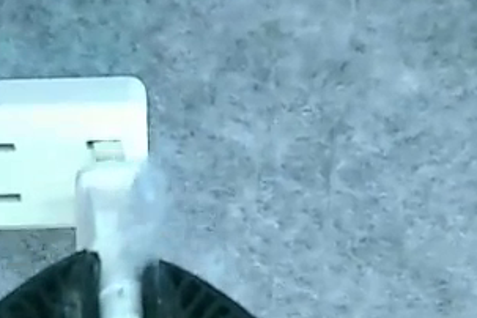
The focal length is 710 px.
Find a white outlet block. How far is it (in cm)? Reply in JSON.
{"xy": [25, 150], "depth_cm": 14.7}
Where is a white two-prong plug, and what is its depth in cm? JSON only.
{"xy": [114, 221], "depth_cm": 13.2}
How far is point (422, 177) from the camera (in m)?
0.17
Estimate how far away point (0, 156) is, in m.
0.15
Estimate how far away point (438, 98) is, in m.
0.16
